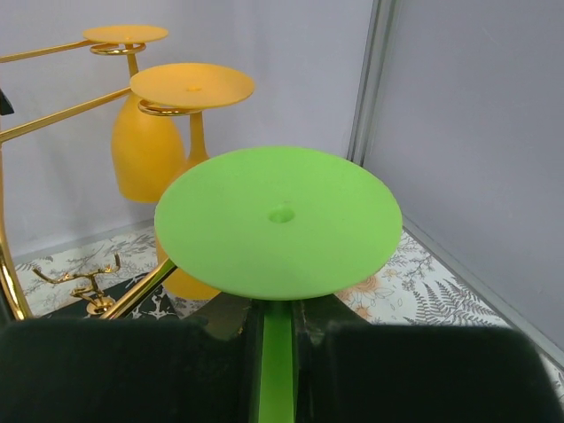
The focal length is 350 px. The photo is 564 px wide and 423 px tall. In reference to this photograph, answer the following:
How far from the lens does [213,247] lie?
0.305ft

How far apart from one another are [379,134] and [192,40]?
36.0cm

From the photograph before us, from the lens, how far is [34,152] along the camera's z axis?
0.429 meters

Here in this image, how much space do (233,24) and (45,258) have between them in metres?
0.411

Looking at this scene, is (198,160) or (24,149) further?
(24,149)

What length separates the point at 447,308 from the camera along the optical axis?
427 mm

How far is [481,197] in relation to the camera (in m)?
0.478

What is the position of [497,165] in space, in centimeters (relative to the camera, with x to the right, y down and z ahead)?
(28.3, -6.0, 44.6)

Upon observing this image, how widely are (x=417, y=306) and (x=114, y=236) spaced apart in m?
0.439

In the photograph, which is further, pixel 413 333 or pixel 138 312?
pixel 138 312

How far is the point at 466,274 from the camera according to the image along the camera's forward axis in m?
0.475

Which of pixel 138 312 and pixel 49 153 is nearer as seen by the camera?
pixel 138 312

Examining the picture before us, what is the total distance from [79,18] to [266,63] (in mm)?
236

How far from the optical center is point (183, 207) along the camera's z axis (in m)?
0.105

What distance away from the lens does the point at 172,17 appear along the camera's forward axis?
1.359 ft

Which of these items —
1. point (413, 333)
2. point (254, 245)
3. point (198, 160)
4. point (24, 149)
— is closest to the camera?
point (413, 333)

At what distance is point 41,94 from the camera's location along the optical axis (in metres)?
0.397

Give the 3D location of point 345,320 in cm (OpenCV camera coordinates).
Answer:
(1.4, 2.5, 7.8)

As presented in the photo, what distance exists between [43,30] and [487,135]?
0.537 metres

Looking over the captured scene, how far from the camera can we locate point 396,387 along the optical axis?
0.031 m

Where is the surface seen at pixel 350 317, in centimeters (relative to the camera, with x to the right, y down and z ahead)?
(1.6, 2.5, 8.1)

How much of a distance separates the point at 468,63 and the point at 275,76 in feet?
0.870

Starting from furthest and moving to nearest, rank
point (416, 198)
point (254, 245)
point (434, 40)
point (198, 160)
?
point (416, 198)
point (434, 40)
point (198, 160)
point (254, 245)
